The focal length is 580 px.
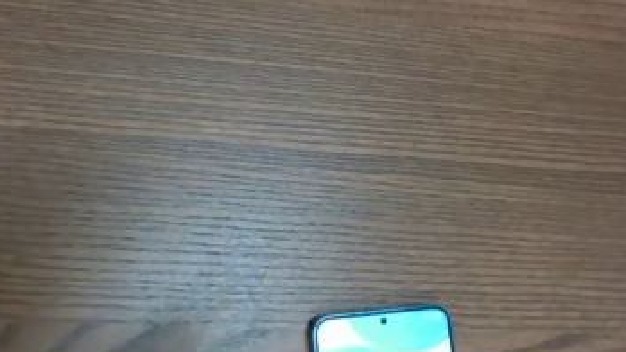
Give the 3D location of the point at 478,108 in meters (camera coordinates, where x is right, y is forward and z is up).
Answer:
(0.092, 0.350, 0.037)

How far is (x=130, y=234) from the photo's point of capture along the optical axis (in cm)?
26.8

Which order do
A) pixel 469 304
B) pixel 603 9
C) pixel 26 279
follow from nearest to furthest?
pixel 26 279
pixel 469 304
pixel 603 9

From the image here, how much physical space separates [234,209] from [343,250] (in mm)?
61

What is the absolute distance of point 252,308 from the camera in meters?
0.28

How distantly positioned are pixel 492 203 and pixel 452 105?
0.06 metres

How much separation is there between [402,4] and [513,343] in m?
0.20

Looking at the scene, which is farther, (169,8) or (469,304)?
(469,304)

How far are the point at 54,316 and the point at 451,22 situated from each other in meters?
0.27

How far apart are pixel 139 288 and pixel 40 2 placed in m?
0.15

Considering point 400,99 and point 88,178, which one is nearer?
point 88,178

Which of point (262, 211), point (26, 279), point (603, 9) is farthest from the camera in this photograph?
point (603, 9)

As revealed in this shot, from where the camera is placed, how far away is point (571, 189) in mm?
359

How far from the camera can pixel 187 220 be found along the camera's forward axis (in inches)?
10.98

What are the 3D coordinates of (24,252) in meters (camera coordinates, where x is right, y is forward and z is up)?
(-0.131, 0.250, -0.034)

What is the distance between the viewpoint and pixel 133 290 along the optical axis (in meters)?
0.26

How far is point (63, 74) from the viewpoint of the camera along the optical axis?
274 mm

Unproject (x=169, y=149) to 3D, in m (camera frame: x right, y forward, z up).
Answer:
(-0.071, 0.284, 0.013)

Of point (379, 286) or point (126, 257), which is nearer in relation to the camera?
point (126, 257)

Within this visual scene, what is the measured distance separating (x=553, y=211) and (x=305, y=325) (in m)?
0.16

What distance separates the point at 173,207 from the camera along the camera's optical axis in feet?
0.91

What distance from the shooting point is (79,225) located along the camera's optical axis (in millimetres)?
261

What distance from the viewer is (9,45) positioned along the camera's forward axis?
0.27 m
